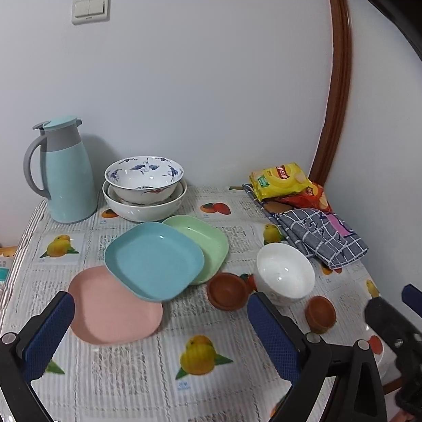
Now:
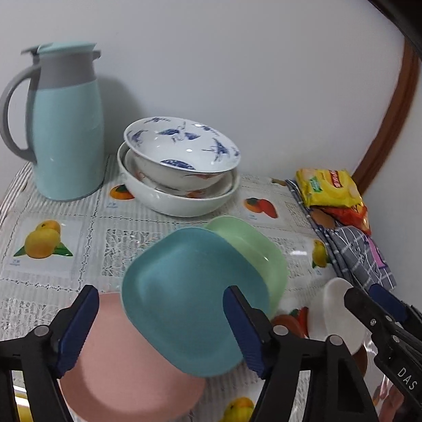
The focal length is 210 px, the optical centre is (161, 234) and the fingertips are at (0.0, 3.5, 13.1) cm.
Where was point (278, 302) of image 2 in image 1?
[223, 266]
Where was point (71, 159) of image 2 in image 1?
[73, 194]
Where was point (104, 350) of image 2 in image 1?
[98, 300]
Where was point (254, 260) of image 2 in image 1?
[199, 239]
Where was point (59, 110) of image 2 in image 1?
[61, 164]
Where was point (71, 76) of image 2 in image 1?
[65, 141]
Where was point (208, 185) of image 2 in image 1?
[164, 198]
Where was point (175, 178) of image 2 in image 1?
[138, 196]
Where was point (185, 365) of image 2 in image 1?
[148, 296]
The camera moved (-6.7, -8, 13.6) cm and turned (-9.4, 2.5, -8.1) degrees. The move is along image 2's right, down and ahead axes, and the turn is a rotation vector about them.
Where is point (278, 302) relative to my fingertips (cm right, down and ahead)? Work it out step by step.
In image 1: (223, 266)
Lens distortion: too large to triangulate
Depth by eye ~ 23.2 cm
Right of the camera ~ 15.2 cm
Down from the camera ~ 8.8 cm
From the fingertips = (right, down, depth) - fingertips = (15.2, 8.8, 23.2) - (0.0, 3.5, 13.1) = (15.2, 5.3, 10.1) cm
Between the fingers? no
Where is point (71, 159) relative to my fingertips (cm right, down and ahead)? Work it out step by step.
In image 1: (73, 194)
Lens distortion: large, but it has little effect on this depth
Corrected for the turn = (73, 194) rotated by (9.4, -2.5, 8.1) degrees = (67, 142)
Parallax in y = 142 - 159 = -17 px
Pixels from centre = 142 - 234 = -92 px
Depth = (focal length * move down - pixels from centre * move ahead) / parallax = (210 * (-8) - (-92) * 13.6) / (-17) = (-1680 - (-1251.2)) / (-17) = -428.8 / (-17) = 25.2 cm
Right of the camera ~ -12.2 cm
Down from the camera ~ -10.2 cm
From the fingertips = (right, down, depth) - fingertips = (-12.2, -10.2, 25.2) - (0.0, 3.5, 13.1) = (-12.2, -13.7, 12.1) cm
Between the fingers? no
